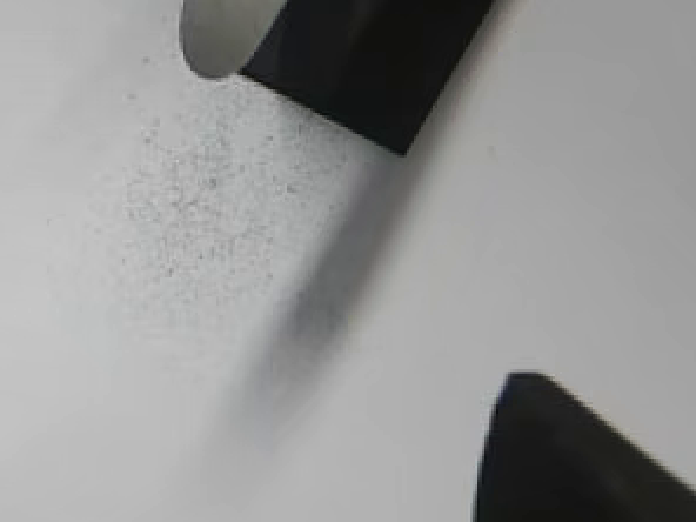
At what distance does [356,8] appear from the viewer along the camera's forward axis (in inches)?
12.68

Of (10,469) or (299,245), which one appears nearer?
(10,469)

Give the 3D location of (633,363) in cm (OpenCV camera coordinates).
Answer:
(8.4, 3.0, 35.9)

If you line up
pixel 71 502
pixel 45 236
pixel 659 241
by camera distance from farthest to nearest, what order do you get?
1. pixel 659 241
2. pixel 45 236
3. pixel 71 502

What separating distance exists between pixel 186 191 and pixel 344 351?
0.070 meters

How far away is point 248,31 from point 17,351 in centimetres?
15.7

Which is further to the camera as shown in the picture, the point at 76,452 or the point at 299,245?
the point at 299,245

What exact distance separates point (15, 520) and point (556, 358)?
165 millimetres

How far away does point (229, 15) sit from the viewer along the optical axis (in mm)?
212

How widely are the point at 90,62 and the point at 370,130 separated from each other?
9.4 centimetres

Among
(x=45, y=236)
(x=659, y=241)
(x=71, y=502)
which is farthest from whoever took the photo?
(x=659, y=241)

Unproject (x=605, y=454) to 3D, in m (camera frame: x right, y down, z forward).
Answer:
(0.022, 0.017, 0.103)

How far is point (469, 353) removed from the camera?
0.353 m

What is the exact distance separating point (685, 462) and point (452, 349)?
72mm

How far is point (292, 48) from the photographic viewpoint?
0.345 m

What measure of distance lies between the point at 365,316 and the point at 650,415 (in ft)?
0.285

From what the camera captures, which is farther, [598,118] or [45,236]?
[598,118]

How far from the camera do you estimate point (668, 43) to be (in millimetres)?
402

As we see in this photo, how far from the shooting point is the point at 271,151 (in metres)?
0.368

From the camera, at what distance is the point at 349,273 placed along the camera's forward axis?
1.171 ft

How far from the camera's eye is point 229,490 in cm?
32.8

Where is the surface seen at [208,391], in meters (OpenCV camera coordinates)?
(-0.041, 0.038, 0.337)

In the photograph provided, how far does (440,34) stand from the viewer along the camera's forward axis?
38.7 centimetres
